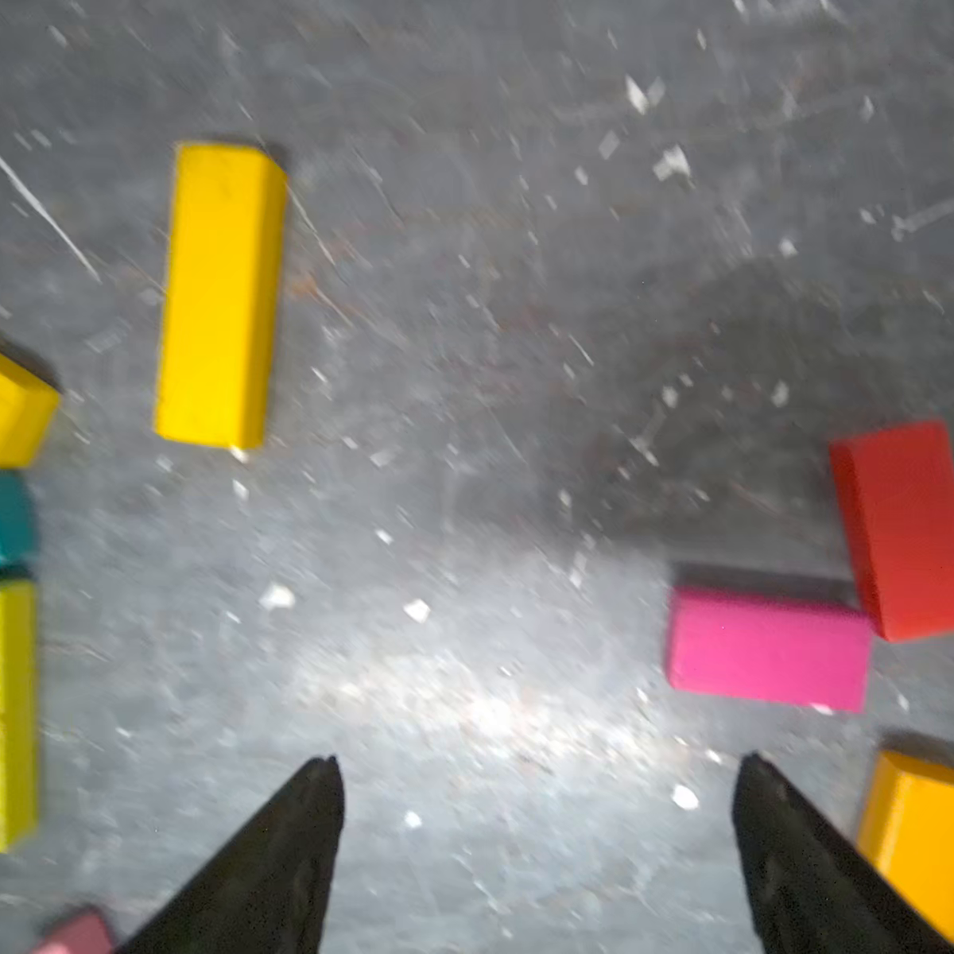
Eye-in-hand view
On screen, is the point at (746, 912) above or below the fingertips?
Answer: below
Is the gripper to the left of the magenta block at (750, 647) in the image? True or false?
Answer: true
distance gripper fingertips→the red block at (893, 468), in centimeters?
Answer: 13.7 centimeters
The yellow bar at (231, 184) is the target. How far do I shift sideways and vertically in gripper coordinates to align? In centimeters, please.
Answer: left: 10.6 centimeters, up: 9.0 centimeters
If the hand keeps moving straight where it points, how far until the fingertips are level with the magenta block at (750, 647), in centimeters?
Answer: 6.7 centimeters
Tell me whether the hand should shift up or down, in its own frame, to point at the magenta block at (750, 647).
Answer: down
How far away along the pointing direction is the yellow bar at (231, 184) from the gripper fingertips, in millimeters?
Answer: 131 millimeters
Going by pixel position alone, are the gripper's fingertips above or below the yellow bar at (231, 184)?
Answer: below
